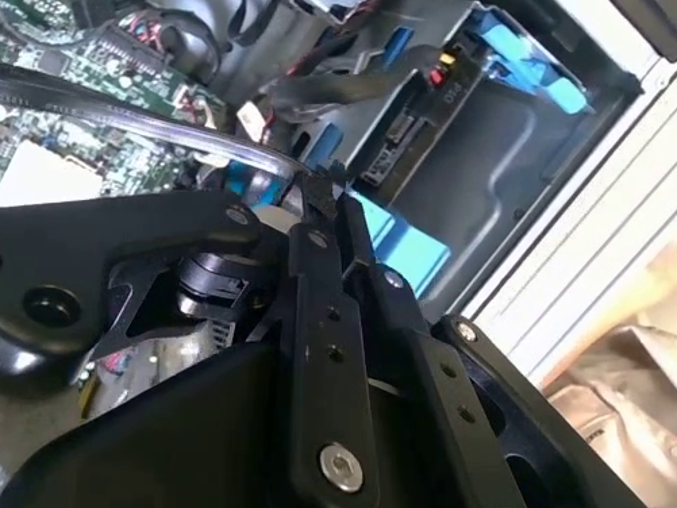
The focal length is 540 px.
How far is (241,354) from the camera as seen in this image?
85 millimetres

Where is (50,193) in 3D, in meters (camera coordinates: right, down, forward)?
(-0.155, -0.032, 0.277)

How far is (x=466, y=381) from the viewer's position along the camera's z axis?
0.092 meters

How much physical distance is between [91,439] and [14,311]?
0.73 inches

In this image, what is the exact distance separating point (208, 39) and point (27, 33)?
8.7 centimetres

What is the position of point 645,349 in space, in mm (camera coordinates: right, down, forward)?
(370, 115, 673)

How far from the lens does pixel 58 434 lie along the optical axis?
0.205ft

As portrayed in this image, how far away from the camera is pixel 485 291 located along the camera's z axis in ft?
0.688

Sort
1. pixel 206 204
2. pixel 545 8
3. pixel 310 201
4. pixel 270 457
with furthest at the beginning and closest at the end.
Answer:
pixel 545 8 > pixel 310 201 > pixel 206 204 > pixel 270 457

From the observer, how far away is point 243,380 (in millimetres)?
80

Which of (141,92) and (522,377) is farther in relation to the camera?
(141,92)

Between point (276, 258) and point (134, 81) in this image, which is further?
point (134, 81)

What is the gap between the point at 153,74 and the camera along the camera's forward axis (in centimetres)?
27.0

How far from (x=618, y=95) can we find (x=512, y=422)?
14.2cm

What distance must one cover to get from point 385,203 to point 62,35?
0.185 meters

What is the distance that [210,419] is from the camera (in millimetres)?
71

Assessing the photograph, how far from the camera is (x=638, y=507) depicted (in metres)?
0.088
